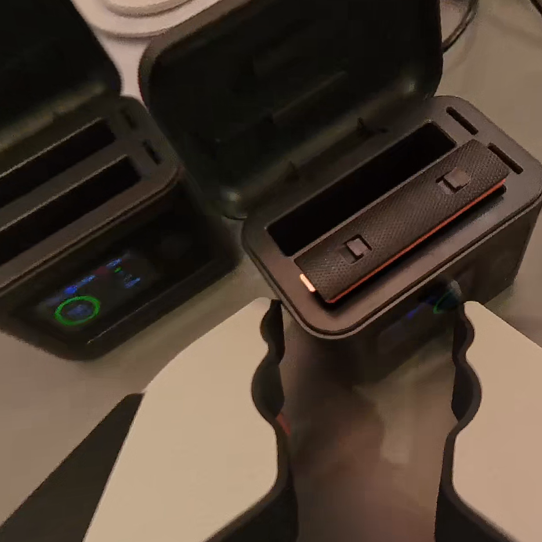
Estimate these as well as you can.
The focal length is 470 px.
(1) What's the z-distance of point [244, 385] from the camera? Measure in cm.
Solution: 9.3
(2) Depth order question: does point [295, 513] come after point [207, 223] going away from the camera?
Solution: no
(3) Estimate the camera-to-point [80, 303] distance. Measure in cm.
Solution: 16.2
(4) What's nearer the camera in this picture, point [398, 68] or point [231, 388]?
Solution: point [231, 388]
